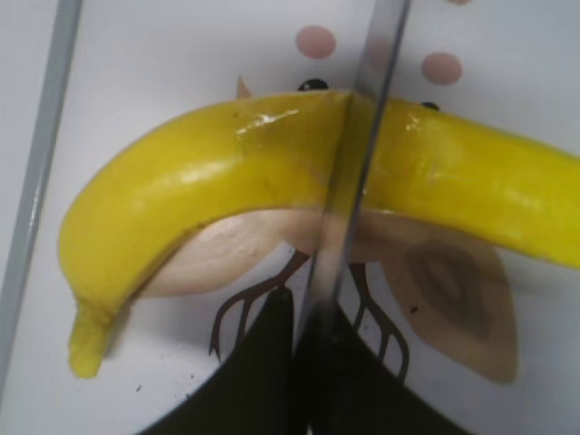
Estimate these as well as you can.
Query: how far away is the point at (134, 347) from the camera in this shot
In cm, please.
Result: ~14.5 centimeters
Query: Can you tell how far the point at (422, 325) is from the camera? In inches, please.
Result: ~5.7 inches
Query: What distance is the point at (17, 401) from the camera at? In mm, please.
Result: ~146 millimeters
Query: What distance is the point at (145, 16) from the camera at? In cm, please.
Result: ~14.5 centimeters
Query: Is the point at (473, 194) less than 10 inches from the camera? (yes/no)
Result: yes
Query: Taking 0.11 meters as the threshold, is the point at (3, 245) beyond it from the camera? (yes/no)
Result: yes
